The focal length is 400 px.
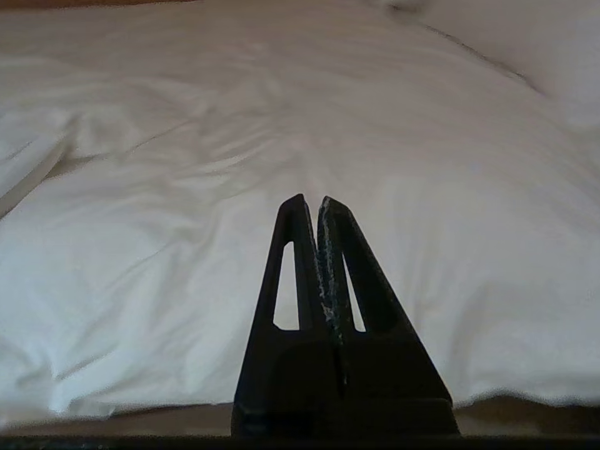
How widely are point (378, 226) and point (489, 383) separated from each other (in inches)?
9.26

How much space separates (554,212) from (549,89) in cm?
30.3

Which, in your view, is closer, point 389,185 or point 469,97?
point 389,185

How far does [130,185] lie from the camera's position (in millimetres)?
550

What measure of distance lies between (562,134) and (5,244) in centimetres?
73.8

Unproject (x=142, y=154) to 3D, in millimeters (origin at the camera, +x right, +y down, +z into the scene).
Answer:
(-251, -113, 633)

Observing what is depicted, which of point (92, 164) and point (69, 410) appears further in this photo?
point (92, 164)

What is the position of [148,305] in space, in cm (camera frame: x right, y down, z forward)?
(-17.5, 9.4, 45.7)

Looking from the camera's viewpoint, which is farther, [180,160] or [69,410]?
[180,160]

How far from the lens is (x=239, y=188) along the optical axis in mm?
542

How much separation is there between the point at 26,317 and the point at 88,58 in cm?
86.8

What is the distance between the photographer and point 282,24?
114.8 cm

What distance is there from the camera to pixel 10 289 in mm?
446

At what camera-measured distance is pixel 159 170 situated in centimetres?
60.1

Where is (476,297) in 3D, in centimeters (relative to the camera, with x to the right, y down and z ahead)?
(19.7, 8.1, 45.2)

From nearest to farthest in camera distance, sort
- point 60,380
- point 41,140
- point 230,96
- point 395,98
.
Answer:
point 60,380
point 41,140
point 395,98
point 230,96

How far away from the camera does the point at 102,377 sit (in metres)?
0.441

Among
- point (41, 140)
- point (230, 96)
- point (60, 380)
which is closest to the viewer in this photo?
point (60, 380)

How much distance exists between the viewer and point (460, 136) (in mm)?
561

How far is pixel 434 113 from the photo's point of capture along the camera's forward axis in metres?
0.607

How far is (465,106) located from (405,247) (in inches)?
10.84

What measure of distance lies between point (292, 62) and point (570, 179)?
61.9cm

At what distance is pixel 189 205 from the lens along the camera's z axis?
528 millimetres
